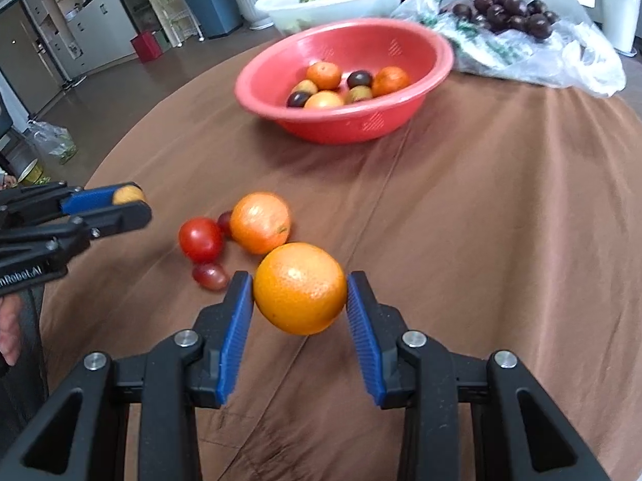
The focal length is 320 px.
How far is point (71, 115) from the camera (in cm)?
254.4
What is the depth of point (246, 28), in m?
2.25
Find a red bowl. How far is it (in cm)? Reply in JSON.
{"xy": [369, 44], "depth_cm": 30.8}
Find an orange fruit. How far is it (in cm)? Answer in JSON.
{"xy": [298, 287], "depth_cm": 10.9}
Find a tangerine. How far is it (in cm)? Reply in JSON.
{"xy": [389, 79], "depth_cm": 24.9}
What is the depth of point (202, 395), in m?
0.06
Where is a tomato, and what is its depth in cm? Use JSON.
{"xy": [199, 236], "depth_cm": 20.3}
